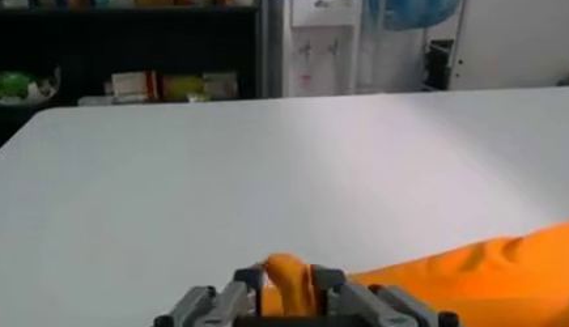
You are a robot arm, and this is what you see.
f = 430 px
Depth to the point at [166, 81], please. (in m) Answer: 1.820 metres.
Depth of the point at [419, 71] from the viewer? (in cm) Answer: 209.1 centimetres.
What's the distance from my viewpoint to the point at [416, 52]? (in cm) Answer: 205.3 centimetres.
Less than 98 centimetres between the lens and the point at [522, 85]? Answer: Nope.
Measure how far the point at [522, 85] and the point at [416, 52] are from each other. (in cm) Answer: 64.8 centimetres.
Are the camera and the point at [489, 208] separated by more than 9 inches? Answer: Yep.
